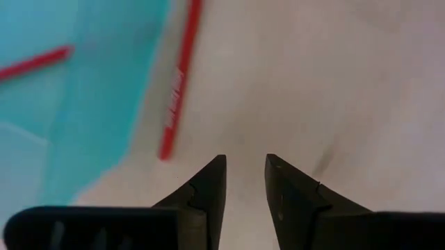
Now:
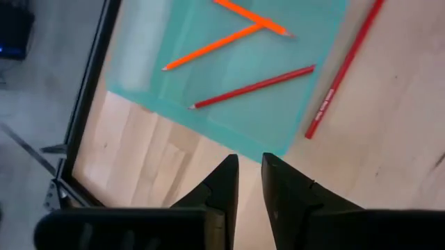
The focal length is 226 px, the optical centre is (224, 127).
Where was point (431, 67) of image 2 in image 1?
[310, 20]
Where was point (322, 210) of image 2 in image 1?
on the gripper
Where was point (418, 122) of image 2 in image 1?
[295, 110]
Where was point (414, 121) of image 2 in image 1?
[289, 108]
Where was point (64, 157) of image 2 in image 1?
out of view
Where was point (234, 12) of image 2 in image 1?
out of view
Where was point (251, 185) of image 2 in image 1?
hidden
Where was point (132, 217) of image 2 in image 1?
on the gripper
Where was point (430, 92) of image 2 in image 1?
[309, 62]
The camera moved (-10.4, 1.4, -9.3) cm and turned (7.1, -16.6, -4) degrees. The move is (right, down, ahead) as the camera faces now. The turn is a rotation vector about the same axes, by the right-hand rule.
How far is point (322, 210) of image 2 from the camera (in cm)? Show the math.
In image 1: it moves with the camera, so can't triangulate
Estimated depth ≈ 5.7 cm
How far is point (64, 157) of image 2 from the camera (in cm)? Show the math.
In image 1: out of view, so can't triangulate
Estimated depth ≈ 42.2 cm
